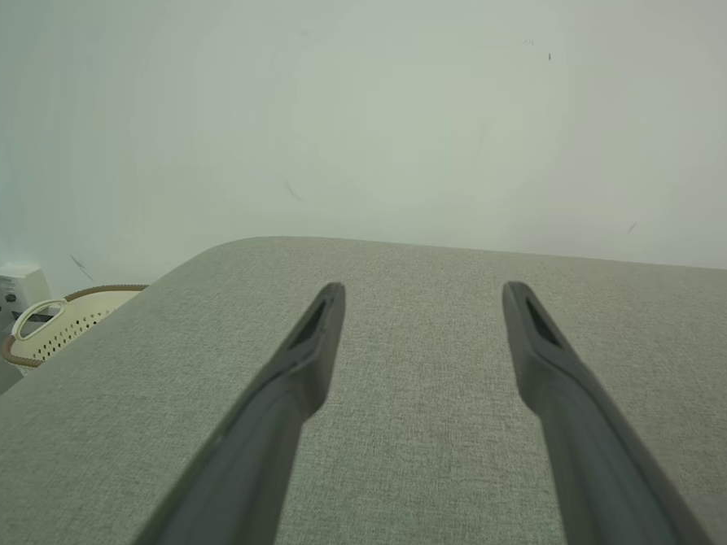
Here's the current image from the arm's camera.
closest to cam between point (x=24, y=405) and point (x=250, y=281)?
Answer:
point (x=24, y=405)
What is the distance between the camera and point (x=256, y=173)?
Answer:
0.664 meters
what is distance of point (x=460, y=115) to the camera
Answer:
0.560 meters
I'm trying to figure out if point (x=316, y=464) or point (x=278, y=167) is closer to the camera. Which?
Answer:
point (x=316, y=464)
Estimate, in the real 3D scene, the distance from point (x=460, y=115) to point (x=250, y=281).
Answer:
0.378 meters
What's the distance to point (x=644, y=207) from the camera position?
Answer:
0.555 meters
